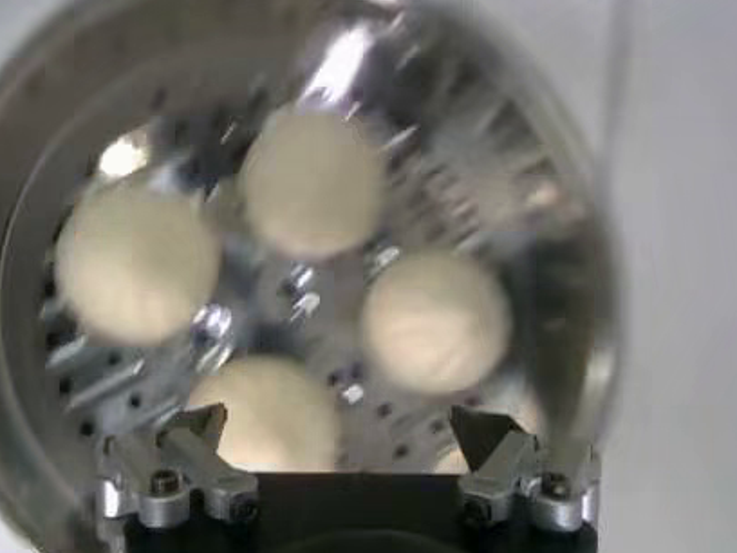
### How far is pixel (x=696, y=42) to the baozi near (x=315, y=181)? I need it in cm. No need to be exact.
50 cm

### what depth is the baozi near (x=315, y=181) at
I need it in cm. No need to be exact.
29 cm

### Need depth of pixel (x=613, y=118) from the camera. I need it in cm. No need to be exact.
58 cm

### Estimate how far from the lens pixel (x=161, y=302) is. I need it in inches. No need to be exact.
10 in

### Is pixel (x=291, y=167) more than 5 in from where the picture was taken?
yes

